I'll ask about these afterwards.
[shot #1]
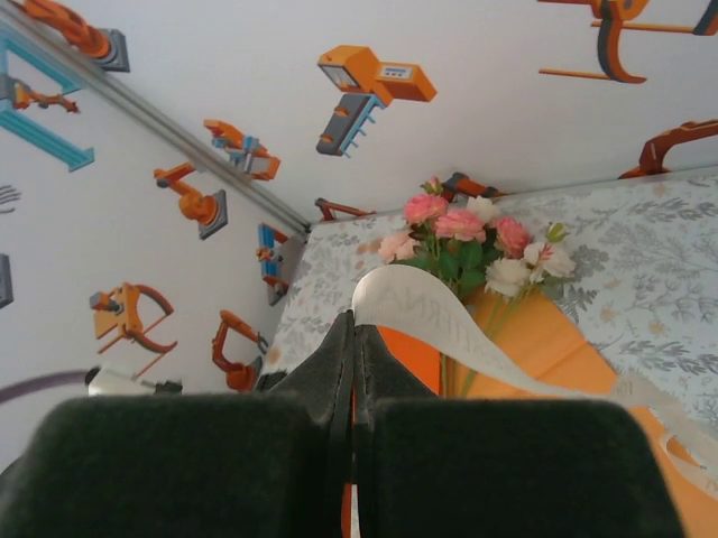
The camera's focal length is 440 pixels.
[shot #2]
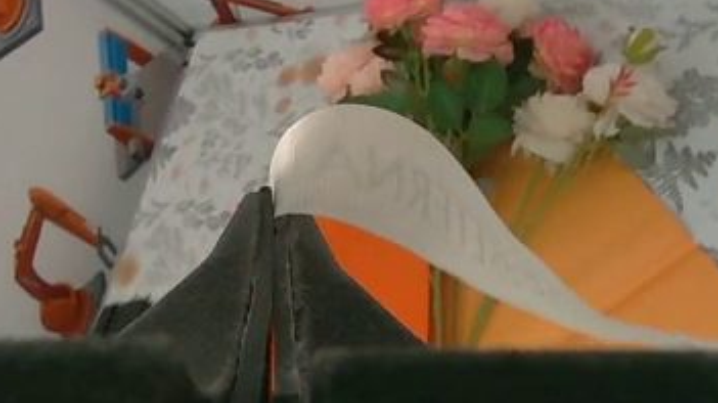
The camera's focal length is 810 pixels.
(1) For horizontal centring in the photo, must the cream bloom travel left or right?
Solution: left
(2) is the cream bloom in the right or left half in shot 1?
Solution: right
